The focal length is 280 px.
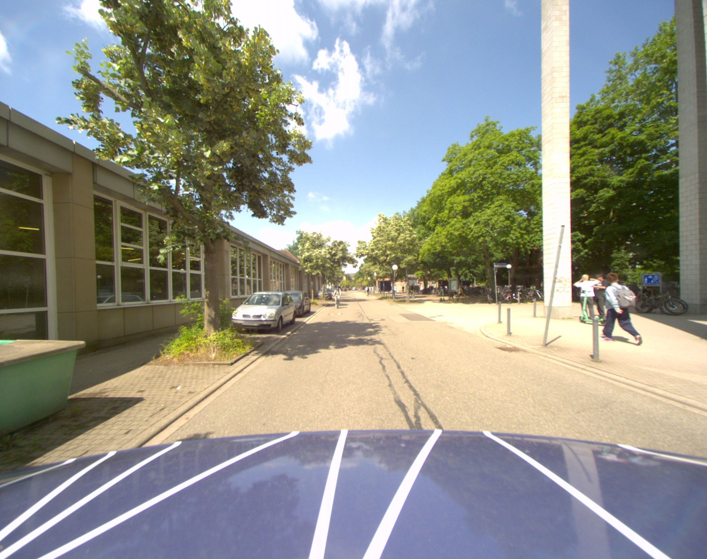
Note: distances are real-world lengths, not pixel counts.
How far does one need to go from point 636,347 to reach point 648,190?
19.8 m

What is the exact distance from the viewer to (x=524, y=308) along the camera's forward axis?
55.0 ft

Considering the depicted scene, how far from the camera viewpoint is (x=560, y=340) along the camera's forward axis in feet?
26.0

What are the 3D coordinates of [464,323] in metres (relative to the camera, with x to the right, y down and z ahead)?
(4.92, 1.96, 12.38)

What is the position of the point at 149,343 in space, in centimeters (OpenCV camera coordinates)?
(-643, 201, 848)

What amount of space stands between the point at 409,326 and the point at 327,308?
488 inches

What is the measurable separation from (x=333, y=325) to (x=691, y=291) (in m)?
14.7

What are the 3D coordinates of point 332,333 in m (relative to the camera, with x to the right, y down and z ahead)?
(-0.82, 2.07, 10.58)

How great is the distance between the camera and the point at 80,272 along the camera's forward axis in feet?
20.6

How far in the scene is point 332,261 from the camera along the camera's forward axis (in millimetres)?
30029

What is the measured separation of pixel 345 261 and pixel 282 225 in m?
22.4

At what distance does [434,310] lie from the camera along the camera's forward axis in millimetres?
18314

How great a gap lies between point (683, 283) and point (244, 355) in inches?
679

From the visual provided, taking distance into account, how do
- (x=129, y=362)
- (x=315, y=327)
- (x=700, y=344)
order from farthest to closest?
(x=315, y=327) > (x=700, y=344) > (x=129, y=362)

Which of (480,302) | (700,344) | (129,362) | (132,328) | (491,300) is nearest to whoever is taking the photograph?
(129,362)

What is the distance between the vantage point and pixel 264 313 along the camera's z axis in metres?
9.50

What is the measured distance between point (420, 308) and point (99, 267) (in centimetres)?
1781

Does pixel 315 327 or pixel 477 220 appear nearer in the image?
pixel 315 327

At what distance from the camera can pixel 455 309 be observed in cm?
1873

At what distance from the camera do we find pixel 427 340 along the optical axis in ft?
28.5

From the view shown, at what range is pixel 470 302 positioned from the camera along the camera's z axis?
23.0 m

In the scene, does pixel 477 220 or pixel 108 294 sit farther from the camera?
pixel 477 220

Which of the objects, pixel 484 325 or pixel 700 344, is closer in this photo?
pixel 700 344
